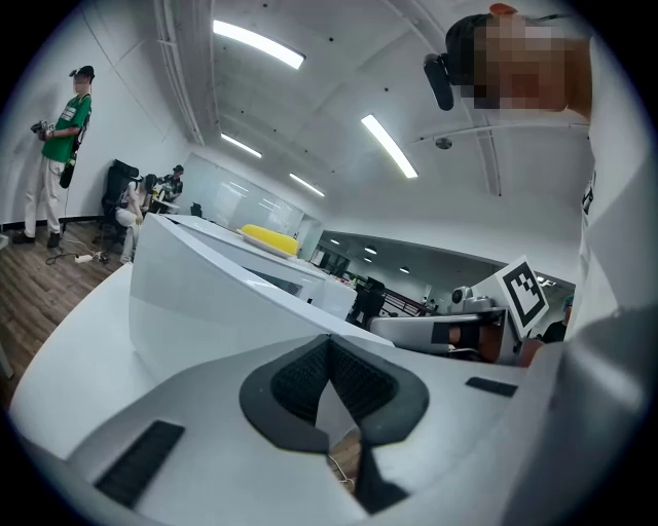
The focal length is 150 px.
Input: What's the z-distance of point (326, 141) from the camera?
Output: Roughly 10.8 ft
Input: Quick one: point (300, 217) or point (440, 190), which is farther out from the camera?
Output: Point (300, 217)
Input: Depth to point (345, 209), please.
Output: Roughly 16.7 ft
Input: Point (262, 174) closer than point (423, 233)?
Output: No
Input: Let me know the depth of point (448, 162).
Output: Roughly 7.2 ft
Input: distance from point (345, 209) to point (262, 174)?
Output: Roughly 9.9 ft
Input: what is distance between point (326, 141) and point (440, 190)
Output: Roughly 9.6 ft
